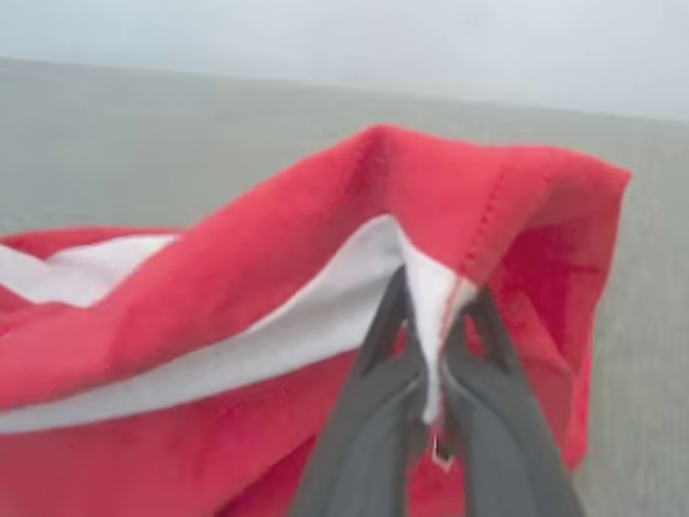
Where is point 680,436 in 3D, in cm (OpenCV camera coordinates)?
(11.4, 6.1, 19.6)

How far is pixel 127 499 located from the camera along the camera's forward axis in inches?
7.31

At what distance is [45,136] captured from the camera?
0.41 metres

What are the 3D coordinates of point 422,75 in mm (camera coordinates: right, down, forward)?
(71, -168, 572)

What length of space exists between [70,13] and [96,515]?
0.64 metres

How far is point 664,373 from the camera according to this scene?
21.5 cm

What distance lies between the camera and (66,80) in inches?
19.26

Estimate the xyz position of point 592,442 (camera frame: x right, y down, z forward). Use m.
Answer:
(0.084, 0.063, 0.201)

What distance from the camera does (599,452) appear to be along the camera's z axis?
0.20 metres

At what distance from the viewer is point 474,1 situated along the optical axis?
20.00 inches

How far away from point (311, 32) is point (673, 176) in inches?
15.24

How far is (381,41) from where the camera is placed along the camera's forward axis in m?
0.57

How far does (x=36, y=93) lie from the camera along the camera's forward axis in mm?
473

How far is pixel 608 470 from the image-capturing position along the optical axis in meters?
0.19
